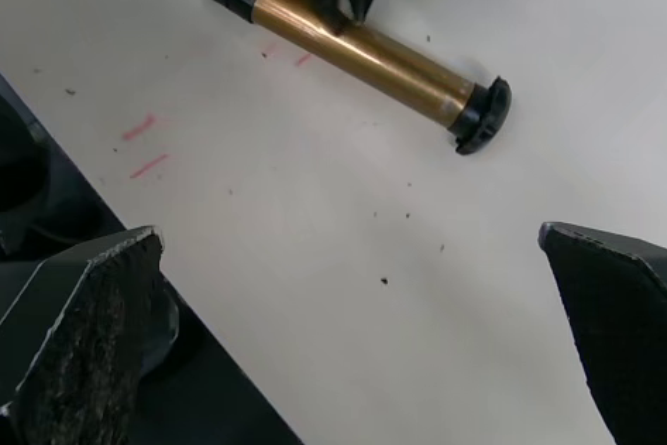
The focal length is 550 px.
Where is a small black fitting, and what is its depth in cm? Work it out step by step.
Position in the image: (482, 119)
Edge pixels: (459, 154), (503, 81)
Size in pixels = √((503 - 459)² + (154 - 81)²) = 85 px
Physical size ≈ 4.3 cm
Distance from the camera = focal length × physical size / size in pixels = 550 × 4.3 / 85 = 27.8 cm
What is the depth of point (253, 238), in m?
0.275
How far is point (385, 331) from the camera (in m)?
0.270
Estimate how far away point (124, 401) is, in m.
0.082
